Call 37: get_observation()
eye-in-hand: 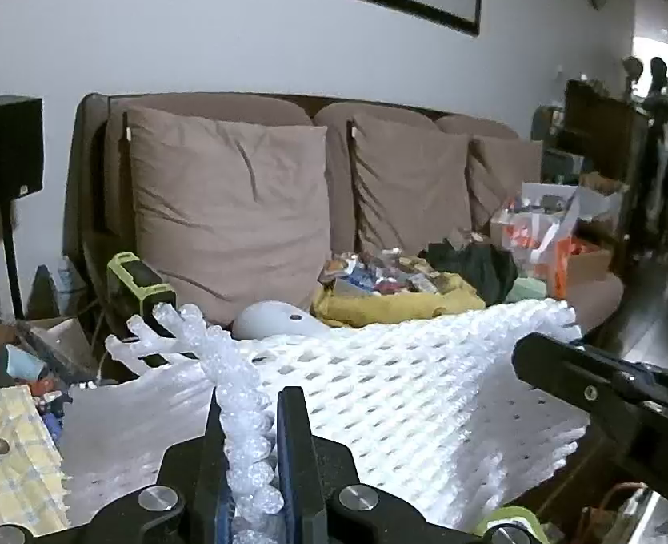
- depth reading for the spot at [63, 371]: 76.9cm.
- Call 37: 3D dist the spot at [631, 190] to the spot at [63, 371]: 301.1cm.
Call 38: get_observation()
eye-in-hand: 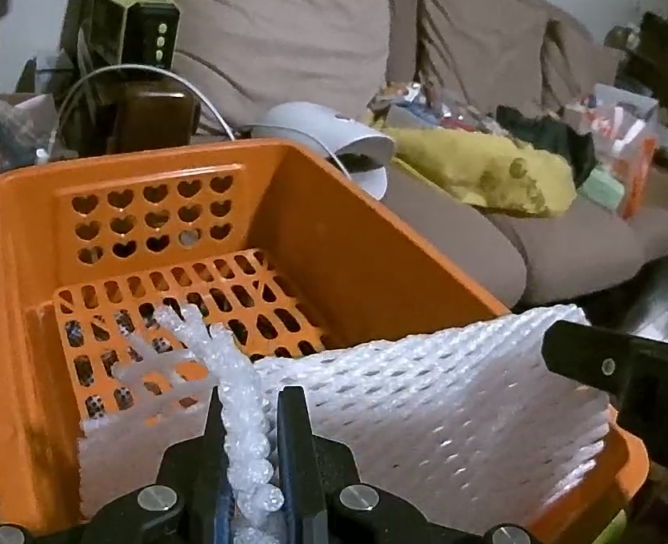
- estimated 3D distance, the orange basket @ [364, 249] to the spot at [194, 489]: 23.8cm.
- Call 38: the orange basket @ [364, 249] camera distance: 30.6cm.
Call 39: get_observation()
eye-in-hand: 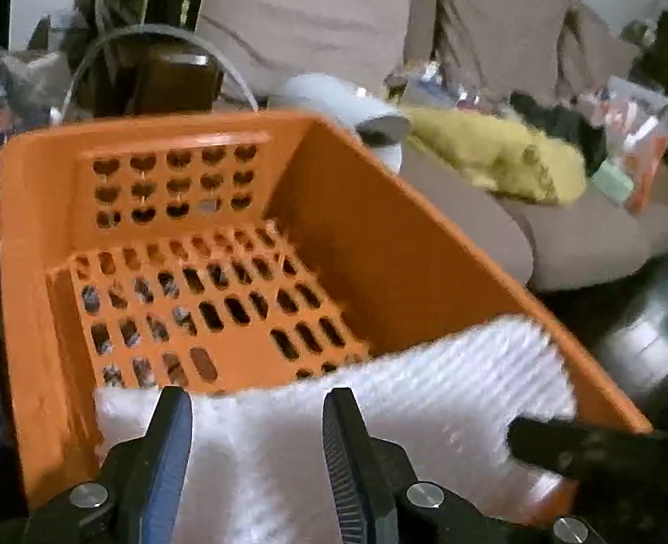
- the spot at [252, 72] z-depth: 73.7cm.
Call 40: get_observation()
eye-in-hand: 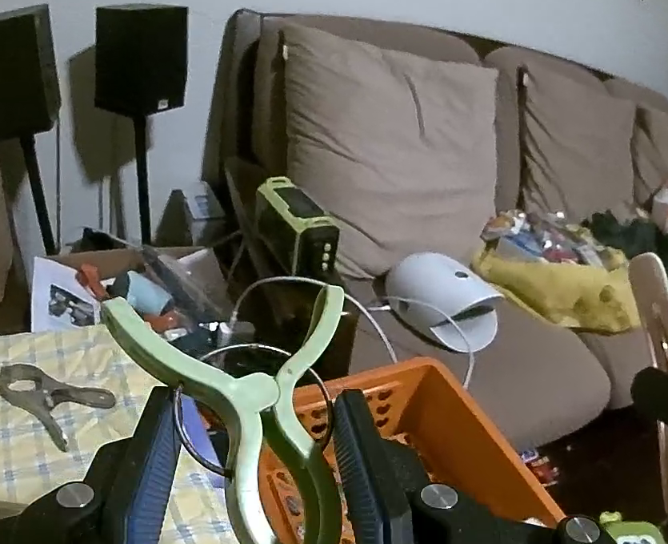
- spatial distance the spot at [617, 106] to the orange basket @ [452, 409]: 132.0cm.
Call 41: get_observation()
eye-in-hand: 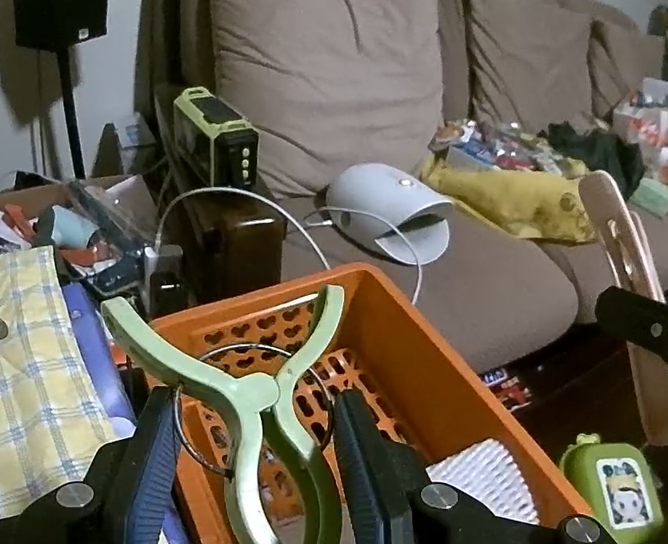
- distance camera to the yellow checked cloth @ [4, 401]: 26.9cm.
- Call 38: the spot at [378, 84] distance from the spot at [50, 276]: 81.6cm.
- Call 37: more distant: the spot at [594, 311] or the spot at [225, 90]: The spot at [594, 311].
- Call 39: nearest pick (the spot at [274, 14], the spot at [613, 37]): The spot at [274, 14].
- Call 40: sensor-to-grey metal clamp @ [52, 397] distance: 35.8cm.
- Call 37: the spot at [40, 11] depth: 91.3cm.
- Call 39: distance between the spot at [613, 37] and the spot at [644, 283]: 102.4cm.
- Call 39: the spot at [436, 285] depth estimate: 27.6cm.
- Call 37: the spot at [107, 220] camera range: 109.8cm.
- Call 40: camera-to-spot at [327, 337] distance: 12.8cm.
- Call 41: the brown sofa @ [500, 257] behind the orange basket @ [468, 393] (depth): 46.5cm.
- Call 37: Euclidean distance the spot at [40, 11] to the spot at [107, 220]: 56.5cm.
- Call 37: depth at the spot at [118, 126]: 101.8cm.
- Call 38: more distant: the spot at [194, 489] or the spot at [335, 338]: The spot at [335, 338].
